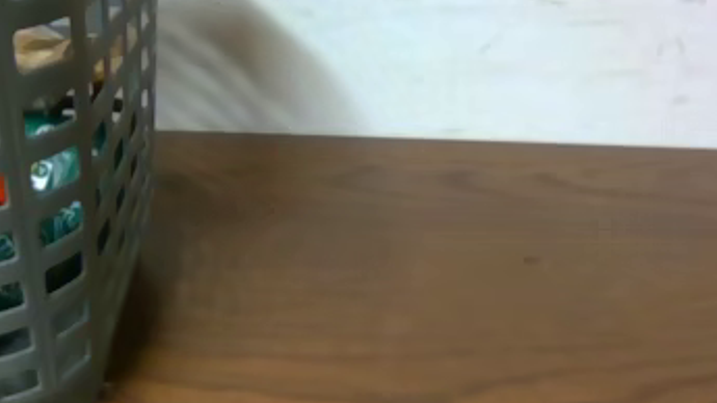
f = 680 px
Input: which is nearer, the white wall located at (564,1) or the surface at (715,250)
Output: surface at (715,250)
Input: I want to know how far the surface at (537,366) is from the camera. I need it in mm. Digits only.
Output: 371
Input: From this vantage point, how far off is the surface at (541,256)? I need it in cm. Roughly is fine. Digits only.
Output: 47
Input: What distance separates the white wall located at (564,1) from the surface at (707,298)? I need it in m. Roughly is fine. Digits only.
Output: 0.27
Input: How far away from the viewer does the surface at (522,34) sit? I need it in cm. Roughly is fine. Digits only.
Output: 59
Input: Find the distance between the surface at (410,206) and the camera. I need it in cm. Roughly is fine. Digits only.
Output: 52
